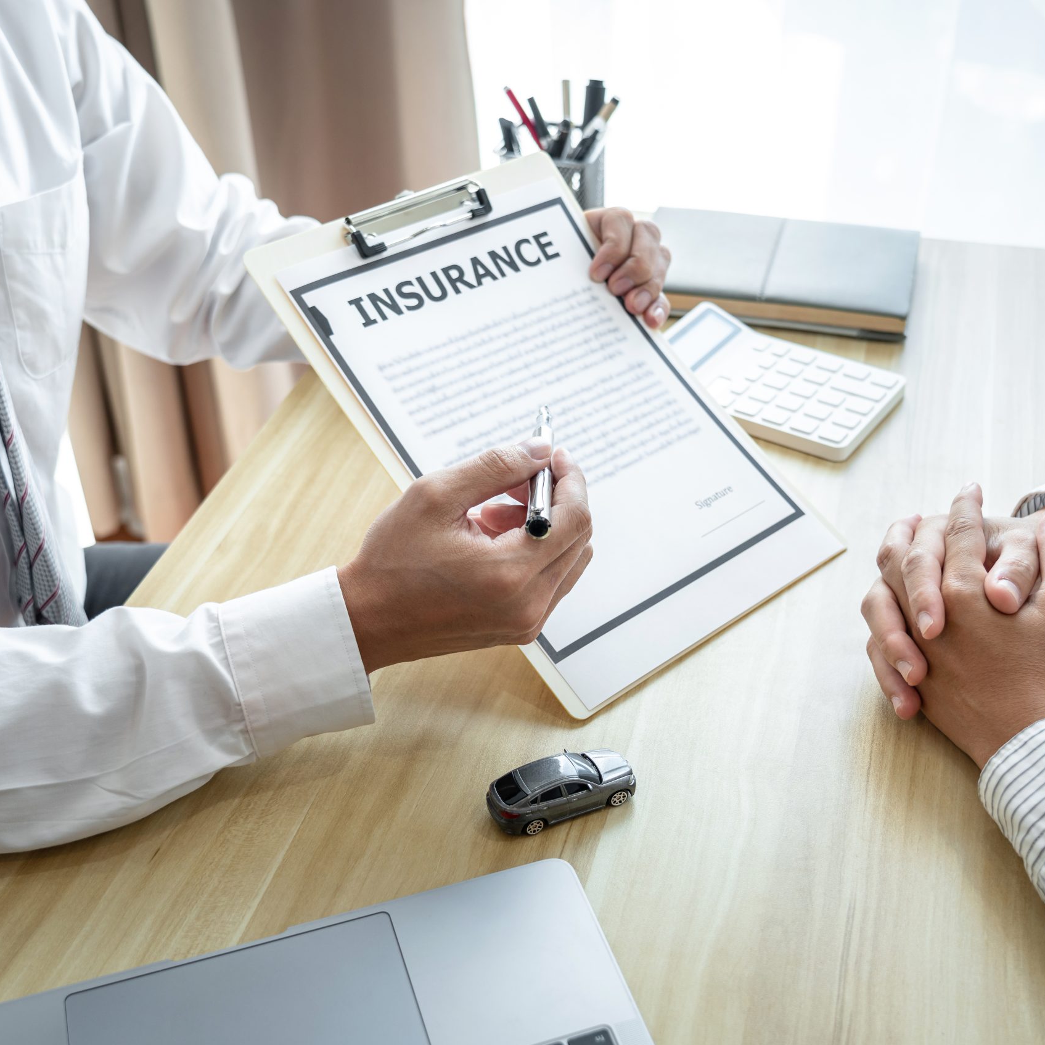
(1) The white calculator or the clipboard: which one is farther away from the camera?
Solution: The white calculator
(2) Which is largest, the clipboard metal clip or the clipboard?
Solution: The clipboard
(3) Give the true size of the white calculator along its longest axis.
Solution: 14.0 centimeters
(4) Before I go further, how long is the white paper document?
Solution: 28.3 centimeters
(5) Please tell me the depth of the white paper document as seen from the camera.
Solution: 74.4 centimeters
